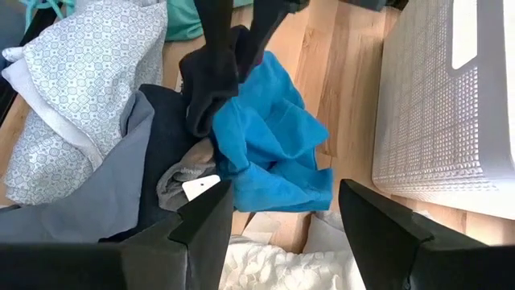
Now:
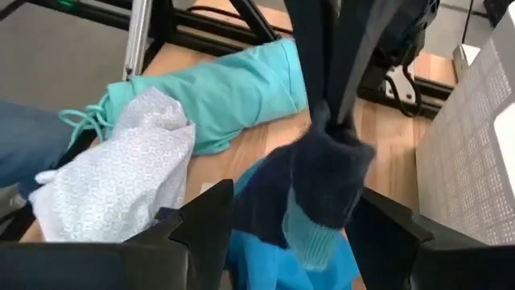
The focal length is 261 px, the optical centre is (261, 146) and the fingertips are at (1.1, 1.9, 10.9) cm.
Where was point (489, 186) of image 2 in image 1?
[436, 61]
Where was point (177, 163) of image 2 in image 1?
[152, 42]
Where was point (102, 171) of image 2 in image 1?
[75, 47]
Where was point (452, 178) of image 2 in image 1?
[409, 60]
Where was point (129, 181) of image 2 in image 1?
[106, 57]
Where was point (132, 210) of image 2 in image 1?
[114, 85]
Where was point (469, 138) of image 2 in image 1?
[429, 21]
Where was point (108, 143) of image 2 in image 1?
[74, 17]
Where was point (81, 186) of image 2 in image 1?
[56, 61]
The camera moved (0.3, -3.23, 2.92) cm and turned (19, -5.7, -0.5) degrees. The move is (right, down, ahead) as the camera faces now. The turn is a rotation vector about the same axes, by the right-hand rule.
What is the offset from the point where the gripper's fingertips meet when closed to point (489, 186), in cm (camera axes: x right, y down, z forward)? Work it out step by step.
Same point in image 1: (436, 61)
Lens distortion: small
With the camera's turn undone = (436, 61) rotated by (-19, 5.7, 0.5) degrees = (466, 149)
Shift in y = 149 - 186 = -37 px
Pixels from centre = 149 - 146 = 3 px
Depth = (focal length × move down - pixels from centre × move ahead) / shift = (261 × (-3.23) - 3 × 2.92) / (-37) = (-843.03 - 8.76) / (-37) = -851.79 / (-37) = 23.0 cm
Right of the camera ≈ 20.5 cm
Down from the camera ≈ 3.6 cm
Offset = (right, down, depth) - fingertips = (20.5, 3.6, 23.0) - (1.1, 1.9, 10.9) = (19.4, 1.7, 12.1) cm
Would the fingertips close on that exact spot? no
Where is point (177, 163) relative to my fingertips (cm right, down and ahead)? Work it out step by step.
Same point in image 1: (152, 42)
Lens distortion: small
With the camera's turn undone = (152, 42) rotated by (-19, 5.7, 0.5) degrees = (188, 135)
Shift in y = 135 - 163 = -28 px
Pixels from centre = 135 - 146 = -11 px
Depth = (focal length × move down - pixels from centre × move ahead) / shift = (261 × (-3.23) - (-11) × 2.92) / (-28) = (-843.03 - (-32.12)) / (-28) = -810.91 / (-28) = 29.0 cm
Right of the camera = (x - centre x) × depth / focal length = (177 - 261) × 29.0 / 261 = -9.3 cm
Down from the camera = (y - centre y) × depth / focal length = (163 - 146) × 29.0 / 261 = 1.9 cm
Offset = (right, down, depth) - fingertips = (-9.3, 1.9, 29.0) - (1.1, 1.9, 10.9) = (-10.4, 0.0, 18.1) cm
Would the fingertips close on that exact spot? no
